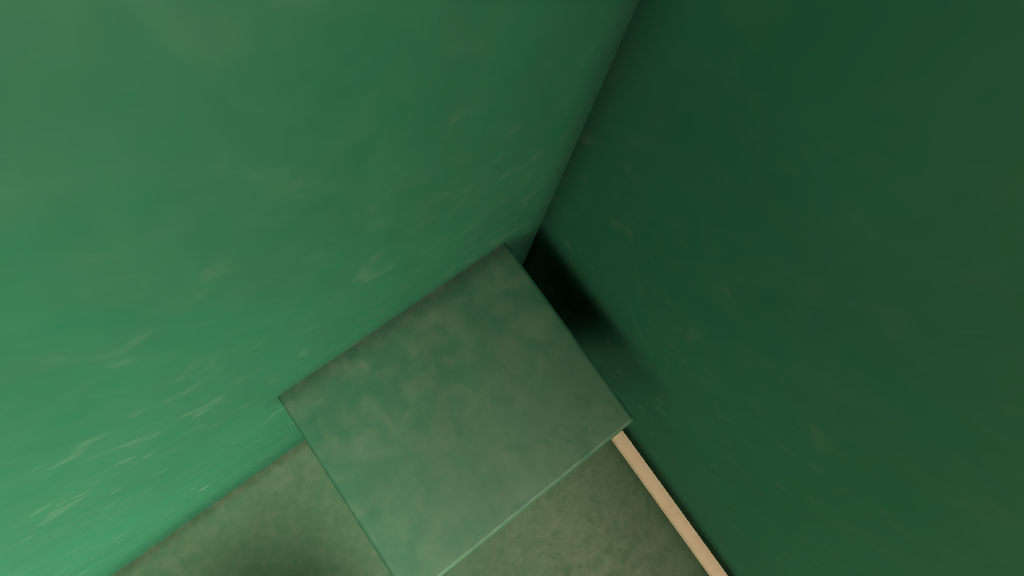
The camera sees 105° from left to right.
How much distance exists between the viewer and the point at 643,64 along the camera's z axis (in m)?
0.327

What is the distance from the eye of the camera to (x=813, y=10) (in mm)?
207

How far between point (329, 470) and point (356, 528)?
1.248 m

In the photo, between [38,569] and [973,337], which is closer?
[973,337]

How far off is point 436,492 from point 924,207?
0.689 meters

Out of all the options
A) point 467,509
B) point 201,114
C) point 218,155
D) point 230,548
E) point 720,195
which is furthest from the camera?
point 230,548

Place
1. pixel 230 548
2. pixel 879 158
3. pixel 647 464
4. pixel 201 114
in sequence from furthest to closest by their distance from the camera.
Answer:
pixel 230 548, pixel 647 464, pixel 879 158, pixel 201 114

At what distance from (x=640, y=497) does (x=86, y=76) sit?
2013 millimetres

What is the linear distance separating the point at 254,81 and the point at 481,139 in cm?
18.9

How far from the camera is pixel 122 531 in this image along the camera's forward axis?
85.9cm

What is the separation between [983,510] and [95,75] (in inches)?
22.63

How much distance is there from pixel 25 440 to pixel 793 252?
0.590 m

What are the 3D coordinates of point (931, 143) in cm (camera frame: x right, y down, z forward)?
(20.9, -7.2, 19.9)

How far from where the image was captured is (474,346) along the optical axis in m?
0.709

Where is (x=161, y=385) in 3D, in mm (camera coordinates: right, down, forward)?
(-310, 86, 352)

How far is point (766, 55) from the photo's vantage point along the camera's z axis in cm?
24.0

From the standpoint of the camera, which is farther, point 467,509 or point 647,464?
point 647,464

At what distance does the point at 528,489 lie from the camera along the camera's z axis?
2.222 ft

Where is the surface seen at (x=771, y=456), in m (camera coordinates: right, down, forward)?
(0.360, 0.234, 0.553)

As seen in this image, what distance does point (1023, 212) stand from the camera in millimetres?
185

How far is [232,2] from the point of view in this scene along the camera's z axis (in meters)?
0.132

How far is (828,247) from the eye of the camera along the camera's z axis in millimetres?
282

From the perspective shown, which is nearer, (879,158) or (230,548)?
(879,158)
